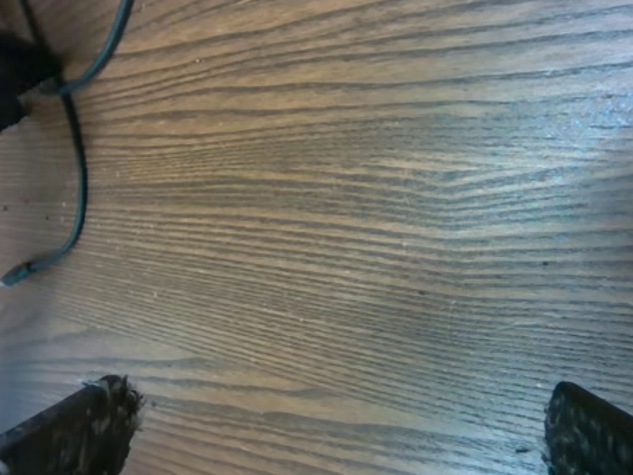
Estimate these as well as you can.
- camera range to point (408, 420): 7 in
- front-most of point (214, 277), point (483, 199): Point (483, 199)
- more distant of point (333, 249) / point (400, 134): Point (333, 249)
